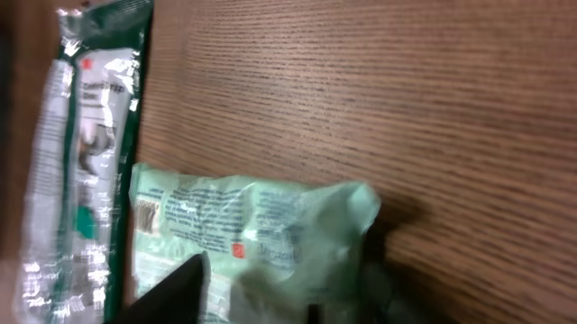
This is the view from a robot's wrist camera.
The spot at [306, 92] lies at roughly 119 mm from the camera.
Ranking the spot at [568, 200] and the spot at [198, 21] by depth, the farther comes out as the spot at [198, 21].
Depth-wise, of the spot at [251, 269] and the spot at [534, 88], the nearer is the spot at [534, 88].
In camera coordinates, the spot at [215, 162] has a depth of 149 mm.
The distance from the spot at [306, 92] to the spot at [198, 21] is 85 mm.
